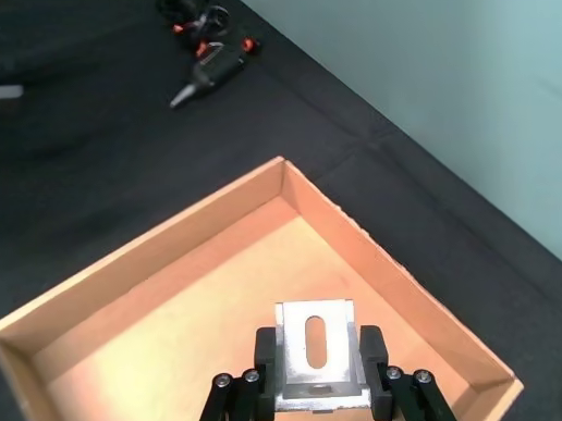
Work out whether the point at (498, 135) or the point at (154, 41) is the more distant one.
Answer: the point at (498, 135)
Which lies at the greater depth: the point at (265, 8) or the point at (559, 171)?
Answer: the point at (265, 8)
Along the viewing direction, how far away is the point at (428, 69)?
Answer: about 63.2 cm
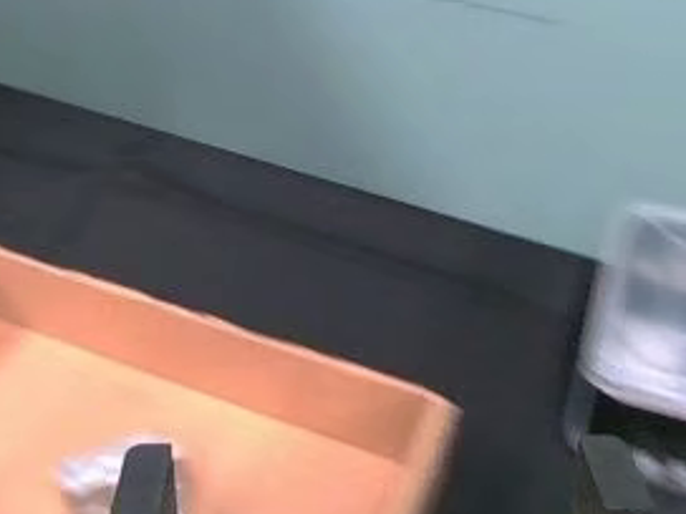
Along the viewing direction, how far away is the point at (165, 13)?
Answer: about 78.2 cm
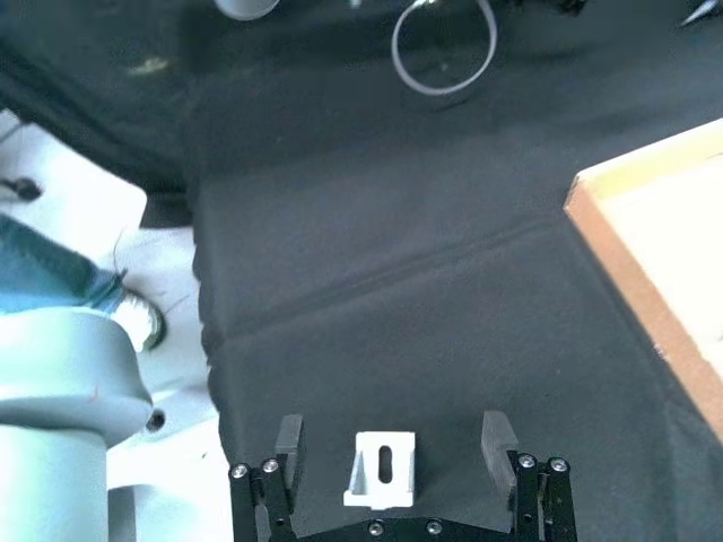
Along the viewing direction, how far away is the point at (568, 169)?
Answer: about 33.8 cm
